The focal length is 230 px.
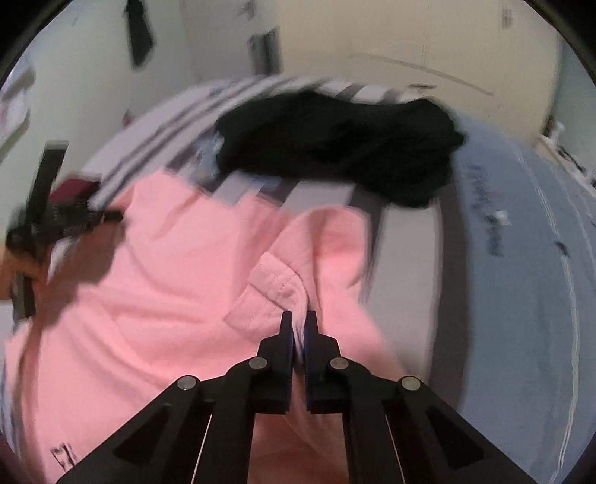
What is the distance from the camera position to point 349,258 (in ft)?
0.598

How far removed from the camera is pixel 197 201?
0.256m

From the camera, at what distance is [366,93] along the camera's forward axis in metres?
0.475

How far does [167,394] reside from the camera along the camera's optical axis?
0.189 ft

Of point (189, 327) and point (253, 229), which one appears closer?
point (189, 327)

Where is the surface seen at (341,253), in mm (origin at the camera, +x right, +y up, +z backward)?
(35, 4, -184)

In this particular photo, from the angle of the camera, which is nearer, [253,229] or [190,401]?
[190,401]

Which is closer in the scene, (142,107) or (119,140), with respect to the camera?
(119,140)

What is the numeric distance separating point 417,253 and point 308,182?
0.476 ft

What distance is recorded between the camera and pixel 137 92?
1197 millimetres

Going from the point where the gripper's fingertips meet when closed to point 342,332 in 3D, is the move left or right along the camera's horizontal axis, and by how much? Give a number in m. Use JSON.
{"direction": "right", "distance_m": 0.029}

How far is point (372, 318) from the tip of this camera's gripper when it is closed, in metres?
0.069

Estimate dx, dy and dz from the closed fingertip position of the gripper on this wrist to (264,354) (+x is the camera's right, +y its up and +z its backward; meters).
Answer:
(-0.015, -0.002, 0.043)

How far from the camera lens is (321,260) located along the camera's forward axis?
0.596 feet

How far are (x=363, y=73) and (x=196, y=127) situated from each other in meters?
0.930

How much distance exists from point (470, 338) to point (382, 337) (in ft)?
0.275

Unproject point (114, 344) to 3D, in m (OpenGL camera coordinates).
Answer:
(-0.175, -0.081, -0.156)

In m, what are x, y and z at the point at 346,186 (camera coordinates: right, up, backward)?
(0.055, 0.083, -0.254)

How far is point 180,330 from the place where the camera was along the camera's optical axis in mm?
162

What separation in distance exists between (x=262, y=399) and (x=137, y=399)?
0.158 metres

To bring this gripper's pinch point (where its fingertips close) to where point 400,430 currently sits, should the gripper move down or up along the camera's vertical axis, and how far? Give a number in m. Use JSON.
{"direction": "down", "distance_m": 0.018}

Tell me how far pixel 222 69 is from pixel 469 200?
2.227 metres

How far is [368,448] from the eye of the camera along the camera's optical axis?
41mm

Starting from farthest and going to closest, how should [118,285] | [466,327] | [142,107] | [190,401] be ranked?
[142,107]
[118,285]
[466,327]
[190,401]

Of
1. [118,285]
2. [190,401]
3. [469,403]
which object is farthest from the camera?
[118,285]

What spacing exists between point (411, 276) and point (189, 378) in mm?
184

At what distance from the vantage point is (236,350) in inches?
6.03
